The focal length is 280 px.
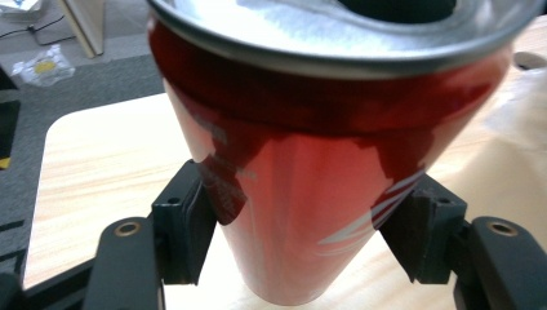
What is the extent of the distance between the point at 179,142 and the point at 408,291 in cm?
22.1

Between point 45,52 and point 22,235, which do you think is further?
point 45,52

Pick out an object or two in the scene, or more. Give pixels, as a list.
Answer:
- red drink can [310,175]

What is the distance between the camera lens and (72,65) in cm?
132.0

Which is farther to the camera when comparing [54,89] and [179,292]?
[54,89]

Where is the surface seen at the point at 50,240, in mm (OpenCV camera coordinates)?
(-165, 63, 206)

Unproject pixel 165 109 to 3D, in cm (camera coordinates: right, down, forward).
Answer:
(-11.0, -4.7, 28.6)

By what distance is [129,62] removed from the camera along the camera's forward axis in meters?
1.343

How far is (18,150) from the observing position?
3.394 feet

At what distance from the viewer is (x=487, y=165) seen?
15.8 cm

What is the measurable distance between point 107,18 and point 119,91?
0.635 m

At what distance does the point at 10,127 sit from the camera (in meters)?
1.086

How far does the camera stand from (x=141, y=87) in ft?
4.100

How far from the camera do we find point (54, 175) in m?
0.238

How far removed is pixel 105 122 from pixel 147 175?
84 millimetres

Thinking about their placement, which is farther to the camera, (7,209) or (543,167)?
(7,209)

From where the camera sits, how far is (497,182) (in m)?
0.150

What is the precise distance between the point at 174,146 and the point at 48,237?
0.379 ft
